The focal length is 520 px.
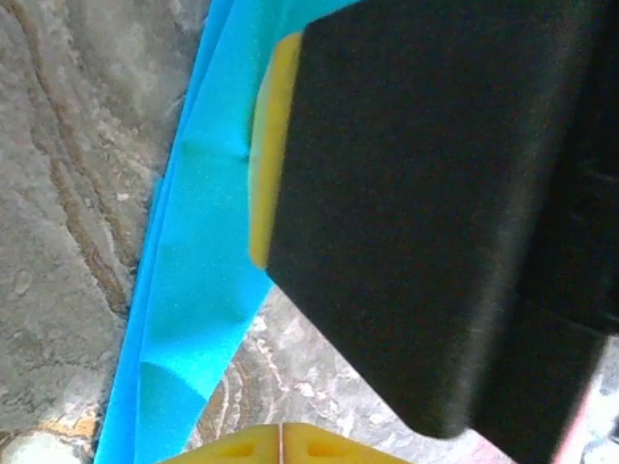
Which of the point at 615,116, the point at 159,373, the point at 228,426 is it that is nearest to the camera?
the point at 615,116

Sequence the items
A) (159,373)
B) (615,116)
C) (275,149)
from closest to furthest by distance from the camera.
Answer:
1. (615,116)
2. (275,149)
3. (159,373)

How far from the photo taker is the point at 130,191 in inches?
3.62

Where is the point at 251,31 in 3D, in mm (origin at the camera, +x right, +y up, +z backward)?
(-12, 39, -103)

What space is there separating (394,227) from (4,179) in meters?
0.058

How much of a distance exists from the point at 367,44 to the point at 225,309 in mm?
69

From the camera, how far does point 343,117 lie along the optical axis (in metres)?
0.067

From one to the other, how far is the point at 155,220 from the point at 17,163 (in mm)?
27

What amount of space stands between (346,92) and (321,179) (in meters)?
0.012

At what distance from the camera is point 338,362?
6.21 inches

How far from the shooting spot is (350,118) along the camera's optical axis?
67mm

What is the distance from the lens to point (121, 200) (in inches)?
3.58

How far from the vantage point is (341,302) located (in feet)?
0.235

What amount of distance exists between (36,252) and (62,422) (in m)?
0.033

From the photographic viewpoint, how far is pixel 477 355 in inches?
2.44

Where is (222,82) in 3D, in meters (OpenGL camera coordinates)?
(-0.017, 0.029, -0.101)

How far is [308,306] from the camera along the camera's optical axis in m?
0.076

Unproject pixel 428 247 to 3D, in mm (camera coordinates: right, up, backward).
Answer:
(14, -2, -62)

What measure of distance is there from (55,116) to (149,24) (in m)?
0.023

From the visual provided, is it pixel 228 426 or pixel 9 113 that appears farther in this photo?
pixel 228 426

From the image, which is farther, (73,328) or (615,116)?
(73,328)

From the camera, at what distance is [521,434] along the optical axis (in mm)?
64

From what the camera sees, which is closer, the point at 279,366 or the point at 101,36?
the point at 101,36
